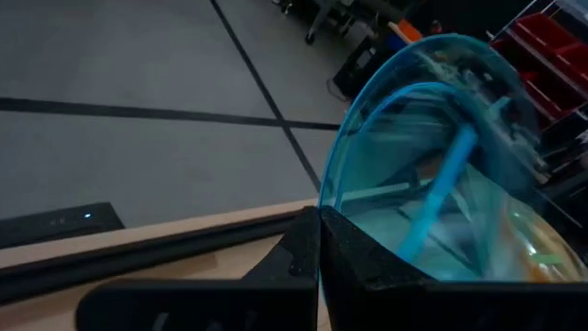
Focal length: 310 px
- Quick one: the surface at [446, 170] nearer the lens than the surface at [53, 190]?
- yes
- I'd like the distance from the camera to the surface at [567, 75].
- around 2.95 m
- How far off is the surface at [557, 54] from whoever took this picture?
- around 2.98 m
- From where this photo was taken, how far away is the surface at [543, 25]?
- around 3.15 m
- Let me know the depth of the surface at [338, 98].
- around 2.84 m
